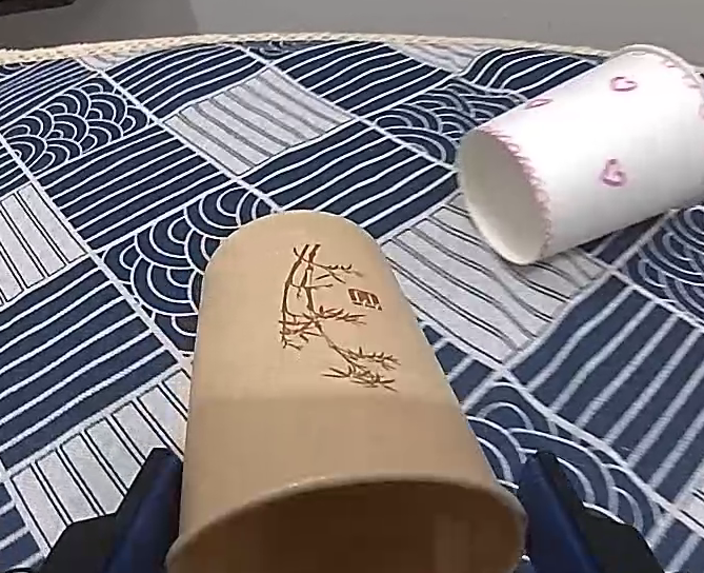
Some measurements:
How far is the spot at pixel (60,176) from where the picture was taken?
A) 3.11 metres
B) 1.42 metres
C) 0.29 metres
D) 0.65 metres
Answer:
C
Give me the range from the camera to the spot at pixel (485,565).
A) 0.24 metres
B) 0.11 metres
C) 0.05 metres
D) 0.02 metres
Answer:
B
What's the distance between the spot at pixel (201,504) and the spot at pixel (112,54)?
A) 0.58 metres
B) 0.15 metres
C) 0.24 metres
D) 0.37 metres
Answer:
D
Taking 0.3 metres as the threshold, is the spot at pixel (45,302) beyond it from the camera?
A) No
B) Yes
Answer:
A
